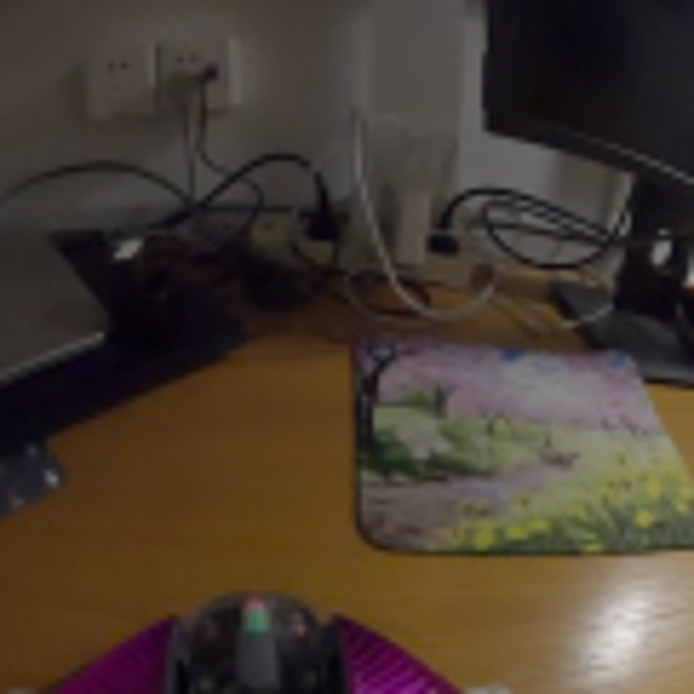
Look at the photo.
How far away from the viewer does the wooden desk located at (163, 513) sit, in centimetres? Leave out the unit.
24.1

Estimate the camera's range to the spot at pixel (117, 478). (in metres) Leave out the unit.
0.258

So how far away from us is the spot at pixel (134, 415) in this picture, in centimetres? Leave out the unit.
30.6

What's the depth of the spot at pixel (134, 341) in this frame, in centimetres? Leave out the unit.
32.6

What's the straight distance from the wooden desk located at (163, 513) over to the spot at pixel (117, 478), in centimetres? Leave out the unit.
4.0

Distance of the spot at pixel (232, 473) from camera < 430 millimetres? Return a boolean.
True

